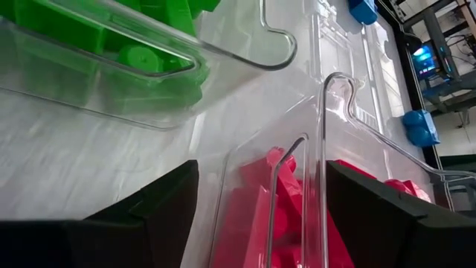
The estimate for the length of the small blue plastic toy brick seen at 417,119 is 6.7 centimetres.
